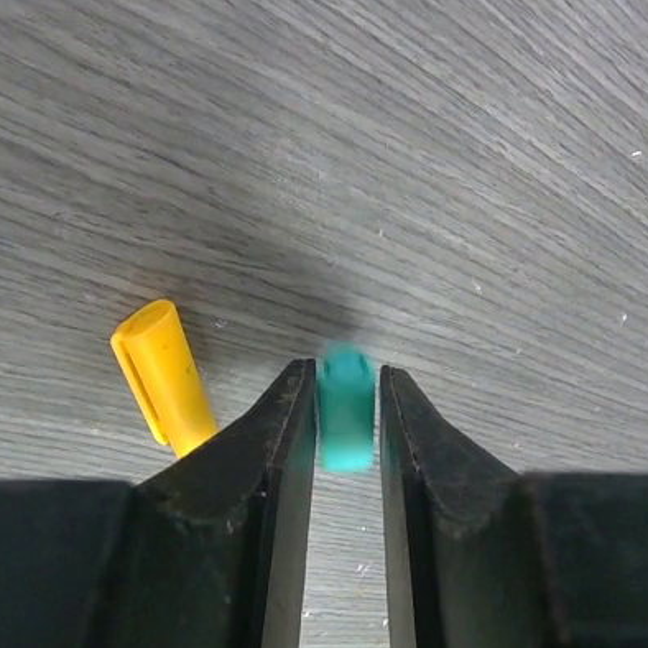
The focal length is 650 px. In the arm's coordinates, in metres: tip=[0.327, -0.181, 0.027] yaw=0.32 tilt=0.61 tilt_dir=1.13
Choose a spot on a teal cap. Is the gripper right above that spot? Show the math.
Teal cap: pixel (347, 413)
Going straight down, the gripper lands at: (344, 376)
Gap right in the image ≈ -0.004 m
Gap up in the image ≈ -0.002 m
Image right, in the arm's axes = (cos(yaw), sin(yaw)) = (cos(0.32), sin(0.32)) = (0.949, 0.315)
Image up, in the arm's axes = (-sin(yaw), cos(yaw)) = (-0.315, 0.949)
Move = gap right × image right + gap up × image up = -0.004 × (0.949, 0.315) + (-0.002) × (-0.315, 0.949) = (-0.003, -0.003) m
Target = tip + move = (0.327, -0.181) + (-0.003, -0.003) = (0.324, -0.184) m
Length of the move = √((-0.003)² + (-0.003)²) = 0.004 m
Lined up (within 0.02 m)? 0.004 < 0.02, so yes
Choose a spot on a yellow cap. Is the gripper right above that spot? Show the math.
Yellow cap: pixel (162, 374)
Going straight down, the gripper lands at: (344, 376)
Gap right in the image ≈ -0.040 m
Gap up in the image ≈ 0.010 m
Image right, in the arm's axes = (cos(yaw), sin(yaw)) = (cos(0.32), sin(0.32)) = (0.949, 0.315)
Image up, in the arm's axes = (-sin(yaw), cos(yaw)) = (-0.315, 0.949)
Move = gap right × image right + gap up × image up = -0.040 × (0.949, 0.315) + 0.010 × (-0.315, 0.949) = (-0.041, -0.003) m
Target = tip + move = (0.327, -0.181) + (-0.041, -0.003) = (0.286, -0.184) m
Length of the move = √((-0.041)² + (-0.003)²) = 0.041 m
Lined up (within 0.02 m)? 0.041 ≥ 0.02, so no
